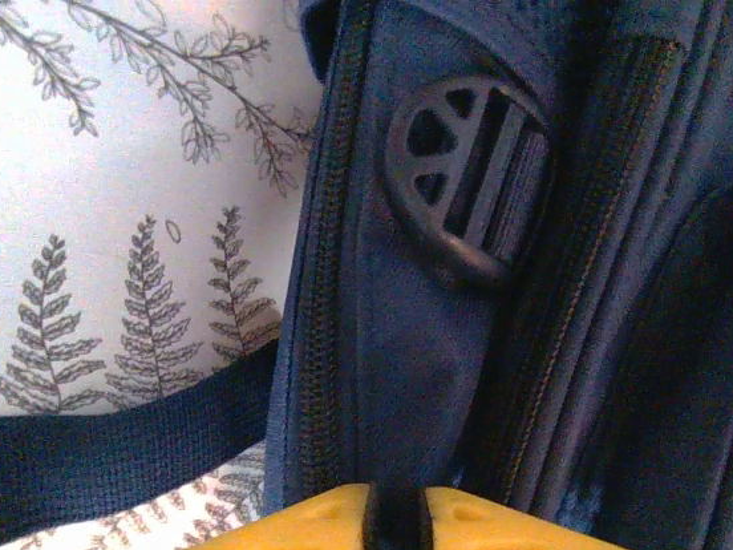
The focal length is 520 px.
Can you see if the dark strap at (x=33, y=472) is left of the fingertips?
yes

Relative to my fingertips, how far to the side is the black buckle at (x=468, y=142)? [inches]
Approximately 0.5 in right.

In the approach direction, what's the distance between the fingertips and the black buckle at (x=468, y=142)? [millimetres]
25 mm.

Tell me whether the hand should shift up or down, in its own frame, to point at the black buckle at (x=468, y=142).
Move up.

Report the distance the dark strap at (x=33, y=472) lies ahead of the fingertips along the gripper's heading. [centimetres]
0.6 cm more.

